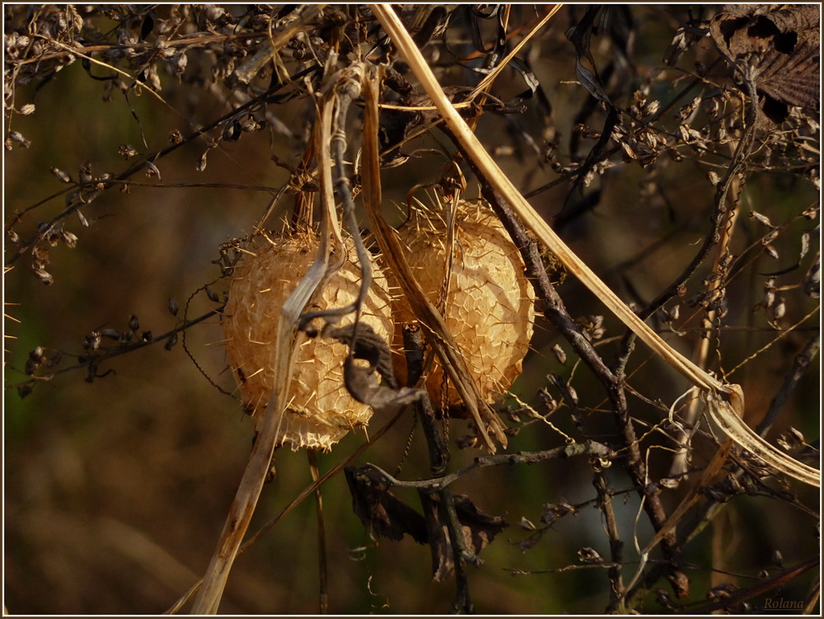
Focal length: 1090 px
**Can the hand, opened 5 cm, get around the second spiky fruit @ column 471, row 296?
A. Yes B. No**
A

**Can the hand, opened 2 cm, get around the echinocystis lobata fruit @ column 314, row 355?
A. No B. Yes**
A

